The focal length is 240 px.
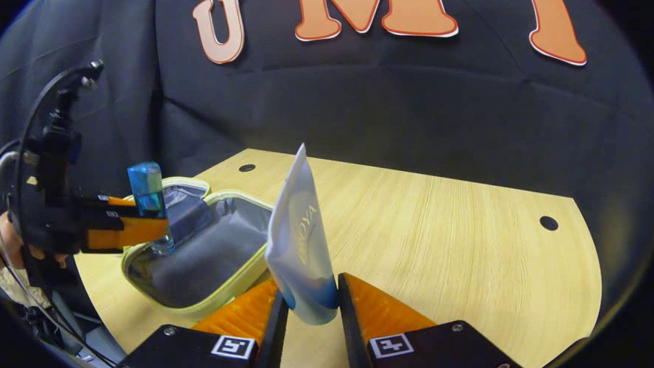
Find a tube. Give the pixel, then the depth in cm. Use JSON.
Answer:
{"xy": [299, 241], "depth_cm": 9.7}

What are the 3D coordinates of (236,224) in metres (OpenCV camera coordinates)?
(-0.186, 0.096, 0.469)

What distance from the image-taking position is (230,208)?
47.9cm

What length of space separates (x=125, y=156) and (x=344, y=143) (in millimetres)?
875

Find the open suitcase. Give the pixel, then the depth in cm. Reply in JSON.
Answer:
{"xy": [202, 256], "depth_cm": 38.2}

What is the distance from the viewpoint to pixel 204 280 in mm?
337

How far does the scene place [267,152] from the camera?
812mm

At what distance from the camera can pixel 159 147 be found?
904mm

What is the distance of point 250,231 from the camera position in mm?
451

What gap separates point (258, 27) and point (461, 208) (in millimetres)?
709

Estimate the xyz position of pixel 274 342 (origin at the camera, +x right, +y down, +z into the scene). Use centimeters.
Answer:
(-1.9, 7.2, 7.4)

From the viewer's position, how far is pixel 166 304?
0.27 m

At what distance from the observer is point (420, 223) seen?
17.31 inches

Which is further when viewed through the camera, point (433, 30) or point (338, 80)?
point (338, 80)

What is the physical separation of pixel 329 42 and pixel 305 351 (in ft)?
2.12

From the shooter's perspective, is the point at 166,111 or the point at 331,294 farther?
the point at 166,111

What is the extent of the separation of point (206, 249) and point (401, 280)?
34.8cm

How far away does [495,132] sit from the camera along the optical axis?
1.357ft

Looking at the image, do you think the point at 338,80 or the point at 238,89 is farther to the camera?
the point at 238,89
